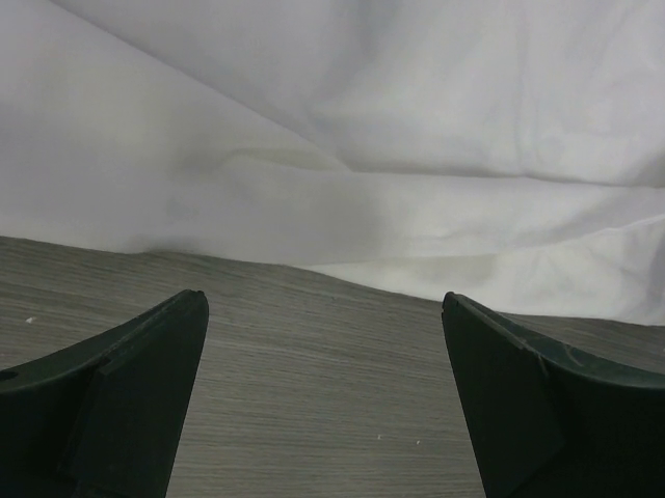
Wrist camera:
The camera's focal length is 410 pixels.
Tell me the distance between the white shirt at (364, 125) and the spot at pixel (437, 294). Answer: 106 millimetres or so.
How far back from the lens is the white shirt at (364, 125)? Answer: About 182 millimetres.
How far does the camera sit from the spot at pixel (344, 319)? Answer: Around 217 millimetres.
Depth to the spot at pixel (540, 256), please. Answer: I'd say 251 millimetres.
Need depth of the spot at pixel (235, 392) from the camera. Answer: Maybe 209 millimetres.
